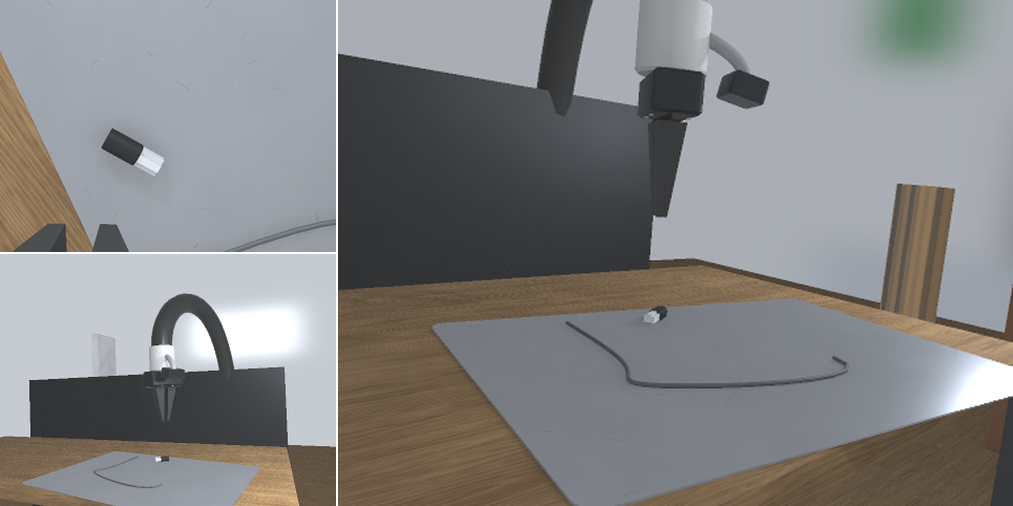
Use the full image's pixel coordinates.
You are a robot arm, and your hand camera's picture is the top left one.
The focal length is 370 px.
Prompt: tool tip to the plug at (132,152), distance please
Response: It measures 9.6 cm.

